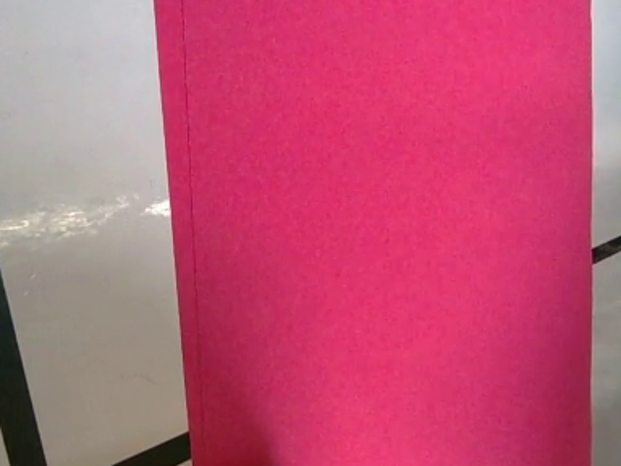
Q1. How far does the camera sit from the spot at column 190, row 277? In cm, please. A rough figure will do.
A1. 8 centimetres.

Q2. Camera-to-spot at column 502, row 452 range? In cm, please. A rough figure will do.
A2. 13 centimetres.

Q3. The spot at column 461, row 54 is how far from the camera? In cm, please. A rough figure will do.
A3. 12 centimetres.

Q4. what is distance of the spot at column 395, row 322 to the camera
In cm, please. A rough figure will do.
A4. 11 centimetres.

